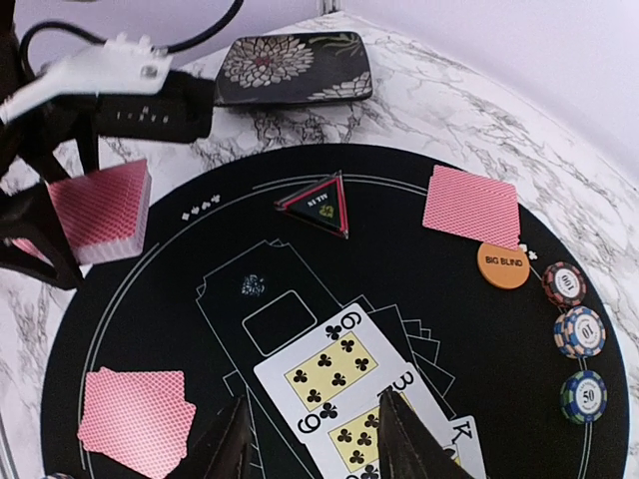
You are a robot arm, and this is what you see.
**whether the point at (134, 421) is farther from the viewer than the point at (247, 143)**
no

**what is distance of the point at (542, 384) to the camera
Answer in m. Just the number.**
0.198

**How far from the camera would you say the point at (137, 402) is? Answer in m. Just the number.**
0.207

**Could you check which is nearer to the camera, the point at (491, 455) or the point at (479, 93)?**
point at (491, 455)

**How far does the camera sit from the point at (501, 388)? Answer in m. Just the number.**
0.201

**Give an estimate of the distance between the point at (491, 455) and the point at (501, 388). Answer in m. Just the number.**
0.048

